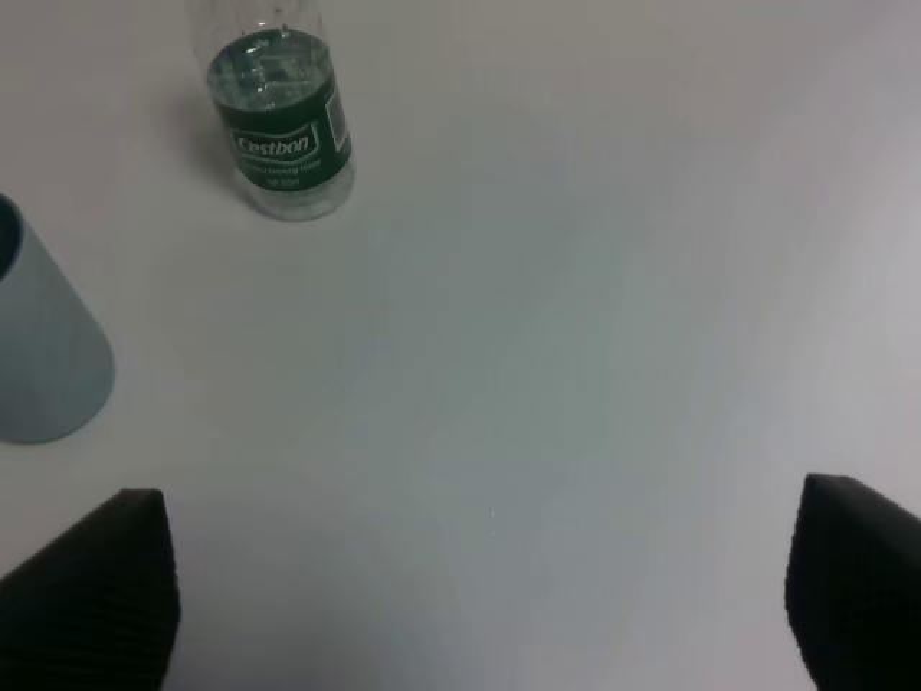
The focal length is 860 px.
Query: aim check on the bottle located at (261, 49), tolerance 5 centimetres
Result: No
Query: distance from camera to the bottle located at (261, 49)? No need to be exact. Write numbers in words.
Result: Thirty-six centimetres
